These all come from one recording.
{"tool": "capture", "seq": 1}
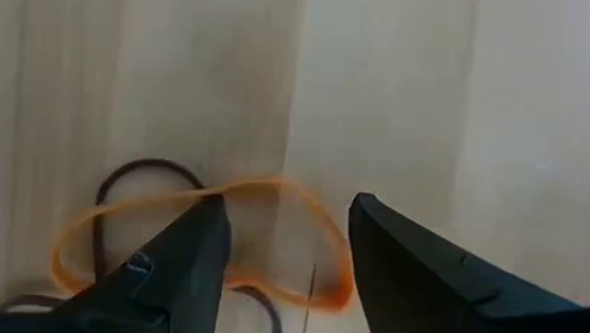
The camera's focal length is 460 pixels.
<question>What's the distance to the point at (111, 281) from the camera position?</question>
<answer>0.064 m</answer>
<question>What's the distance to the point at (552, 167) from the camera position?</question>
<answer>0.133 m</answer>
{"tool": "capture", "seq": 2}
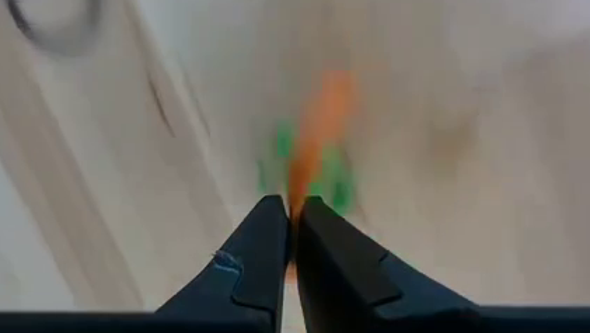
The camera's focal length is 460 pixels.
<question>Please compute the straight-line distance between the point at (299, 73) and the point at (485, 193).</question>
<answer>0.077 m</answer>
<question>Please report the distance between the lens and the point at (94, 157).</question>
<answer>0.159 m</answer>
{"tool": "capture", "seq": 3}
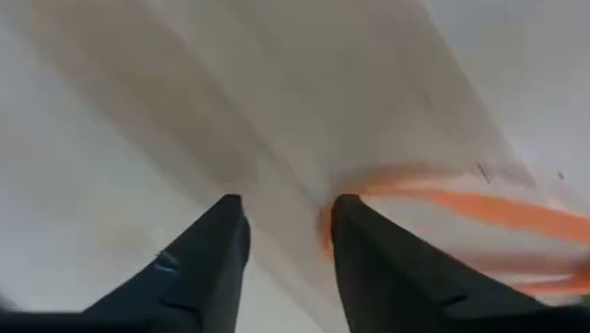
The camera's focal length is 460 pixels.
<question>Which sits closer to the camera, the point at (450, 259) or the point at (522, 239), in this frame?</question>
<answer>The point at (450, 259)</answer>
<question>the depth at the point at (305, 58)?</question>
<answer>0.100 m</answer>
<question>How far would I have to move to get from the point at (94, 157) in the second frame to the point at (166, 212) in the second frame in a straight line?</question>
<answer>0.033 m</answer>
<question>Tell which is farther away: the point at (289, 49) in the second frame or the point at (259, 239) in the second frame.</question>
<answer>The point at (289, 49) in the second frame</answer>
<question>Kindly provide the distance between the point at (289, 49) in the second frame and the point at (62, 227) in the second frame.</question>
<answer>0.106 m</answer>
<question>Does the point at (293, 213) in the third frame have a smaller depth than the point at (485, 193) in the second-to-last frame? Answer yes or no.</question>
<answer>Yes</answer>
